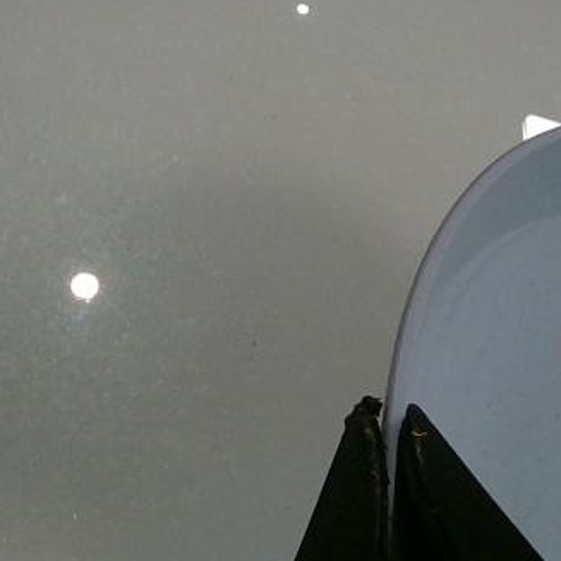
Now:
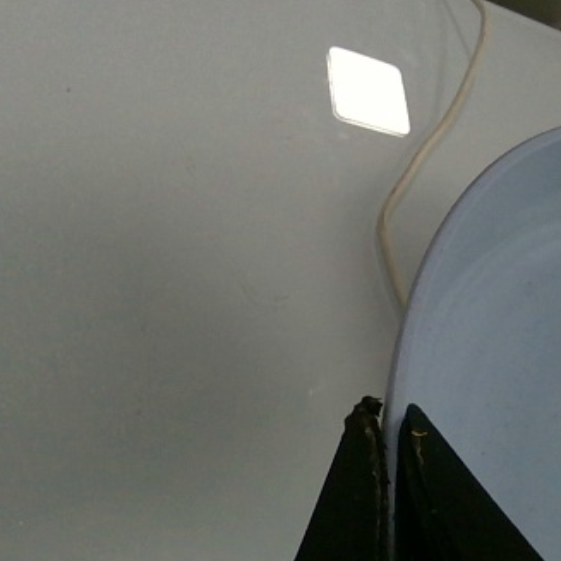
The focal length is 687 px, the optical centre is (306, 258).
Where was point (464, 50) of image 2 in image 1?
out of view
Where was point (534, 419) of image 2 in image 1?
moved
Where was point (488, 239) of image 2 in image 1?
moved
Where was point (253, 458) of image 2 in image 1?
out of view
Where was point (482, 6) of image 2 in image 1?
out of view
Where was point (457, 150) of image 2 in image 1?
out of view
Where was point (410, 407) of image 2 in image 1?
on the gripper
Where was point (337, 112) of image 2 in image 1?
out of view
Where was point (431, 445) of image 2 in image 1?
on the gripper
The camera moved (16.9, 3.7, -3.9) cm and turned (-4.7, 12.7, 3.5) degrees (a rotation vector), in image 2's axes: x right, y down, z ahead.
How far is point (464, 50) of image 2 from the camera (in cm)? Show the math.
Same point in image 1: out of view, so can't triangulate
Estimated depth ≈ 67.6 cm
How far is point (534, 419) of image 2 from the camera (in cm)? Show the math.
Same point in image 1: it moved, so can't triangulate
Estimated depth ≈ 13.0 cm
